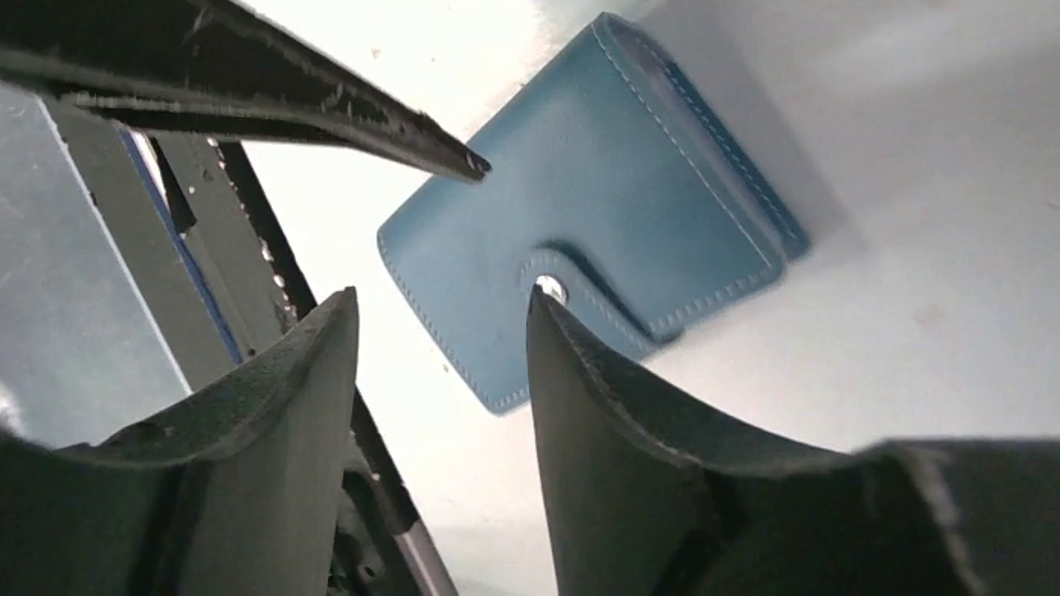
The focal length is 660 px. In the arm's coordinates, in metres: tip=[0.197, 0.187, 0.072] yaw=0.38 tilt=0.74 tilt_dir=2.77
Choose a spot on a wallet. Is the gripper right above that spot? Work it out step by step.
Wallet: pixel (624, 214)
Where the gripper would land: (525, 242)
Gap right in the image ≈ 0.027 m
Gap up in the image ≈ 0.014 m
Image right, in the arm's axes = (cos(yaw), sin(yaw)) = (cos(0.38), sin(0.38)) = (0.929, 0.371)
Image up, in the arm's axes = (-sin(yaw), cos(yaw)) = (-0.371, 0.929)
Move = gap right · image right + gap up · image up = 0.027 · (0.929, 0.371) + 0.014 · (-0.371, 0.929) = (0.020, 0.023) m
New position = tip + move = (0.197, 0.187) + (0.020, 0.023) = (0.217, 0.210) m
Length of the move = √(0.020² + 0.023²) = 0.030 m
Lined up (within 0.02 m)? 0.030 ≥ 0.02, so no
